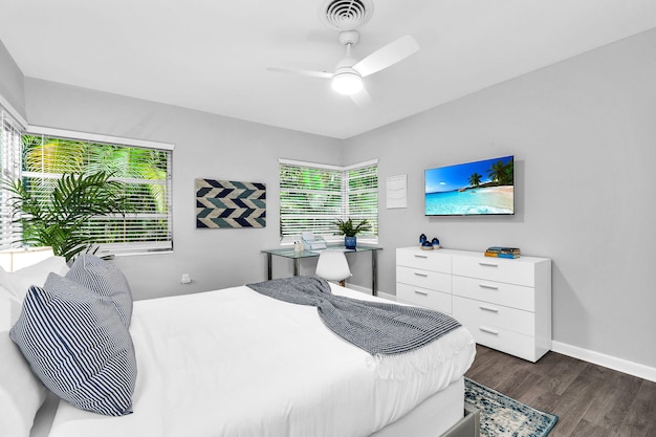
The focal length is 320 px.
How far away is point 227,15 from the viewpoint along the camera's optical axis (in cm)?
213

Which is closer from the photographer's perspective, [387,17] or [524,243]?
[387,17]

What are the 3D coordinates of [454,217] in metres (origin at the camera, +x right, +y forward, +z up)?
(1.46, 3.68, 0.01)

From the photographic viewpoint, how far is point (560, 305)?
2.85 meters

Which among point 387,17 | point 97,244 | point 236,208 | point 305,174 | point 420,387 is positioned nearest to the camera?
point 420,387

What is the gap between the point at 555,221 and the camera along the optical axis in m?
2.87

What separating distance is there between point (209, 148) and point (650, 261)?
172 inches

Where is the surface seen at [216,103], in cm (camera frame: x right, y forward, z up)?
(-129, 367, 133)

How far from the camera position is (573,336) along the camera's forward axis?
9.06ft

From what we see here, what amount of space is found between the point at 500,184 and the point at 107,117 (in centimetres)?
410

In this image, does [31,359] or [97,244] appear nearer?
[31,359]

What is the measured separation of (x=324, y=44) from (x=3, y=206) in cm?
288

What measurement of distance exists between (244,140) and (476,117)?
2845mm

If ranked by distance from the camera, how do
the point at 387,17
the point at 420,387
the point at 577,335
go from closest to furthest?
the point at 420,387
the point at 387,17
the point at 577,335

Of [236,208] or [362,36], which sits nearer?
[362,36]

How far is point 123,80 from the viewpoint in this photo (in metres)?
3.06

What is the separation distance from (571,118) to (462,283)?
175 cm

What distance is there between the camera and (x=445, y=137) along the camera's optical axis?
149 inches

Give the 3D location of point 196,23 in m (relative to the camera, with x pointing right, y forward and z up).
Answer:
(-0.92, 2.22, 1.36)

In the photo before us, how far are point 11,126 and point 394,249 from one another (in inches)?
167

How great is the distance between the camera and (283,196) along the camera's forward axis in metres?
4.71

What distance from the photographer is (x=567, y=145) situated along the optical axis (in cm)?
280

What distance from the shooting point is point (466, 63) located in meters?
2.80
